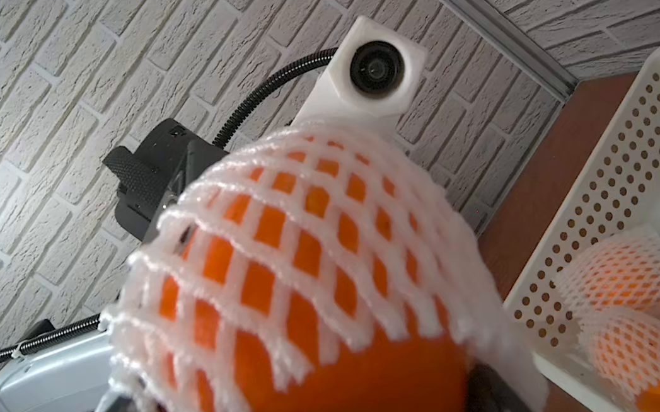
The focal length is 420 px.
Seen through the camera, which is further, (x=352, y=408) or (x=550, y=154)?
(x=550, y=154)

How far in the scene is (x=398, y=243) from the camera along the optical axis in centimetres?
8.2

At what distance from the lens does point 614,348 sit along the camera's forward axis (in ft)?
1.099

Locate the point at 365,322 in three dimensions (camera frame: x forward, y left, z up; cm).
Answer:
(7.4, -0.6, -1.8)

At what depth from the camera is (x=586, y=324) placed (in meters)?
0.386

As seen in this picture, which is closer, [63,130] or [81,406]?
[81,406]

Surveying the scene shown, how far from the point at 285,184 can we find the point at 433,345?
0.127ft

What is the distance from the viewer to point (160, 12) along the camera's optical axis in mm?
663

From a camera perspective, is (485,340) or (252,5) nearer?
(485,340)

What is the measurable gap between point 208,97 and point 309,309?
674 millimetres

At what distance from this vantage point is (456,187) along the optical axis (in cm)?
76.2

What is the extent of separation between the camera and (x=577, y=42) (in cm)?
65.9

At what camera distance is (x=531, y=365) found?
9.2cm

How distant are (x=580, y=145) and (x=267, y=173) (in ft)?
2.104

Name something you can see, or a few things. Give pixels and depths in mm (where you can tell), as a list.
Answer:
- net (309, 223)
- white perforated basket (604, 184): 447 mm

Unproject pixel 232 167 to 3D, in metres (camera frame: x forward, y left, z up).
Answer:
(0.094, 0.022, 0.009)

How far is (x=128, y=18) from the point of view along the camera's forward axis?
2.157 ft

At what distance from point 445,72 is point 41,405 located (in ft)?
2.250
